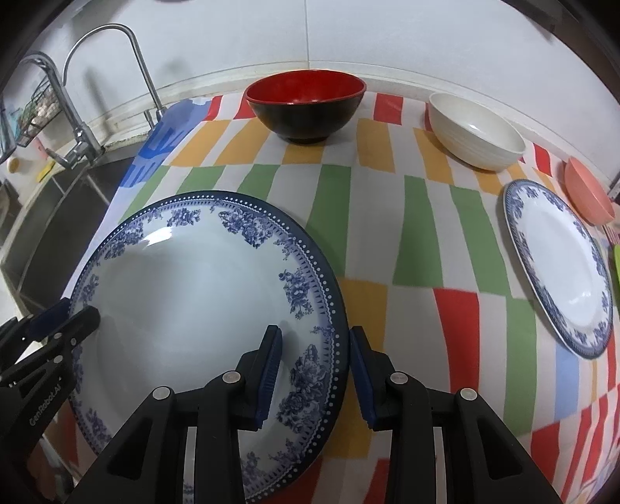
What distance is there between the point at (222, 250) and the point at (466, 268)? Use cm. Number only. 16
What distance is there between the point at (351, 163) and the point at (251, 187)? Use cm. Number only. 9
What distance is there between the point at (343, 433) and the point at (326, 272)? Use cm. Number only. 8
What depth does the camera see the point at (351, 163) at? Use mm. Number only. 199
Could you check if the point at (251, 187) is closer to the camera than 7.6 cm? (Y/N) N.
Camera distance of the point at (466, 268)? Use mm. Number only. 141
